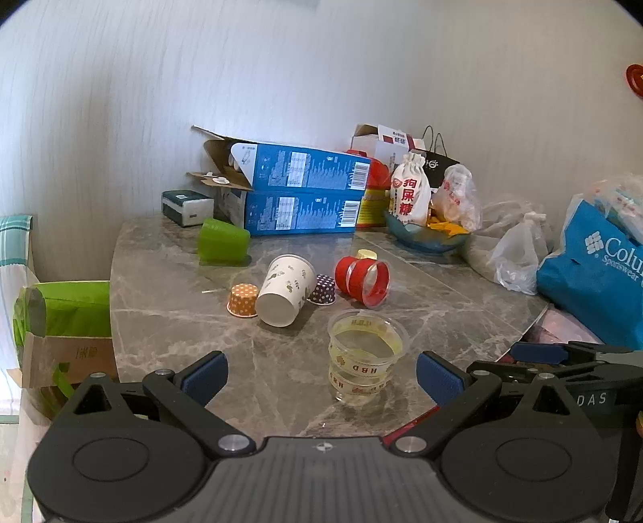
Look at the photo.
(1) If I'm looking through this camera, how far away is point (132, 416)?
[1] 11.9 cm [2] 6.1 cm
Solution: [2] 6.1 cm
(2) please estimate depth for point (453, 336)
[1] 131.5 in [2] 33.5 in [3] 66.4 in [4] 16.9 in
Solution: [4] 16.9 in
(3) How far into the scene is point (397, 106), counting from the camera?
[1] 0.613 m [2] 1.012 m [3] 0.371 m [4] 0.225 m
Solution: [2] 1.012 m
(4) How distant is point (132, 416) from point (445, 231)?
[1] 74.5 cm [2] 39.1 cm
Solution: [1] 74.5 cm
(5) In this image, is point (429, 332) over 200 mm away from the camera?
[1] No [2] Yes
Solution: [2] Yes
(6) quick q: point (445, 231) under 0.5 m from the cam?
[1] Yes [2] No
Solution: [2] No
